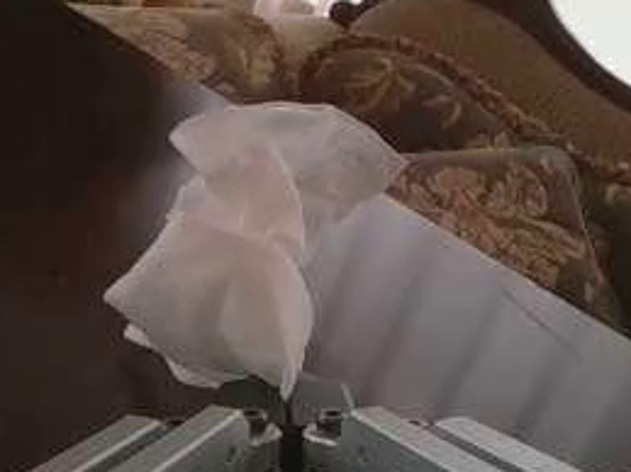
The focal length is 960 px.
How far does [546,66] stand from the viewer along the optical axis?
158.3 cm

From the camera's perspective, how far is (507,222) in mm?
1275

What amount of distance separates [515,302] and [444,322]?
0.052m

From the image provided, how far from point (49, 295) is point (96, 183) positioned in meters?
0.087

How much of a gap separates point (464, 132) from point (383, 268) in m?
1.109

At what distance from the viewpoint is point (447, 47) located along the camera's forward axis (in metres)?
1.628

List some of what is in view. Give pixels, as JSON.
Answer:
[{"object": "crumpled white tissue", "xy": [242, 242]}]

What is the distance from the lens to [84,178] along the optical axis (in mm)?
353

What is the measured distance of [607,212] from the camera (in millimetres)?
1373

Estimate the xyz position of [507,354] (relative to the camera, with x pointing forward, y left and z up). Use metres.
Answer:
(0.344, -0.067, -0.041)

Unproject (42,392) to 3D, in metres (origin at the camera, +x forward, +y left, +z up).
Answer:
(0.233, 0.068, -0.039)

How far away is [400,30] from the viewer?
1.684 meters

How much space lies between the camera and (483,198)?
130.7 centimetres

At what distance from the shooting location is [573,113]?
4.913ft

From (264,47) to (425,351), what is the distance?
1240 mm
